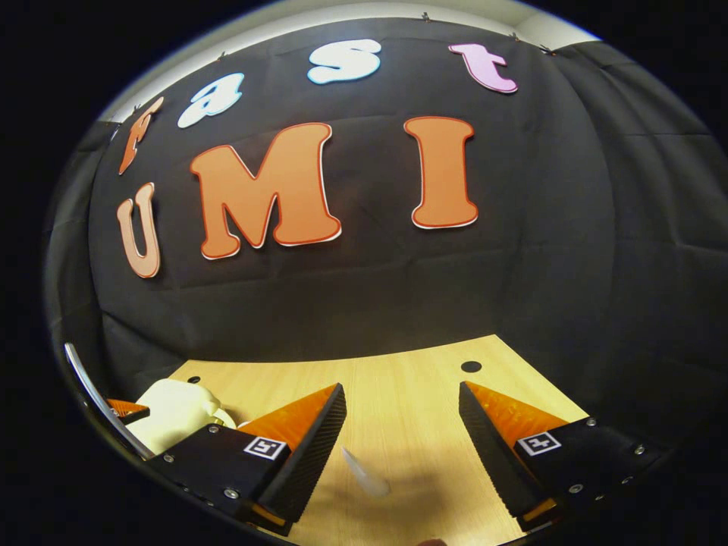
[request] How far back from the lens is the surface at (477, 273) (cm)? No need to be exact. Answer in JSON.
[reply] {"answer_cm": 58}
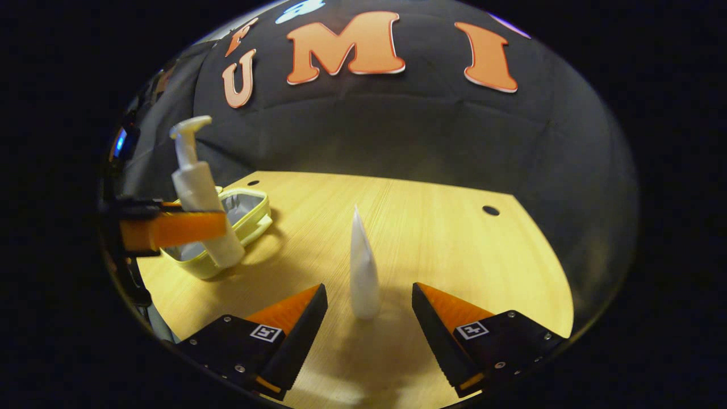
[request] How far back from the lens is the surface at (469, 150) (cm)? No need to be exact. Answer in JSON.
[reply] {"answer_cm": 45}
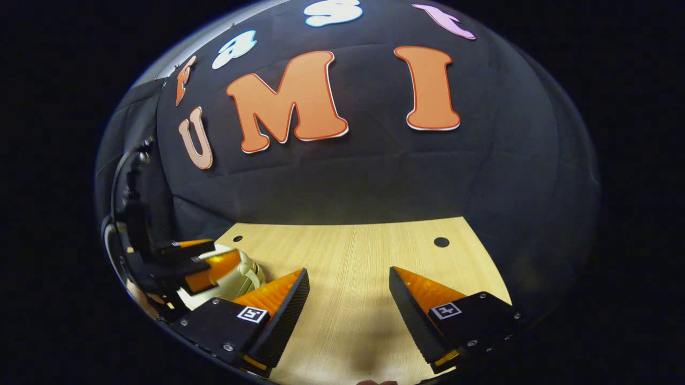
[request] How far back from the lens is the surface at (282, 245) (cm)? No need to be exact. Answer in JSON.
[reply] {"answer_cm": 61}
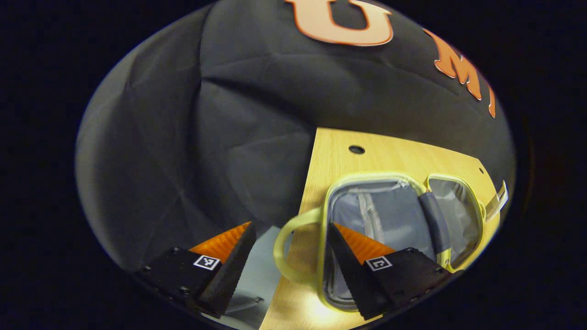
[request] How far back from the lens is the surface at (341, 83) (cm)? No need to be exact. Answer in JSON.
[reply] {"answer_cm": 34}
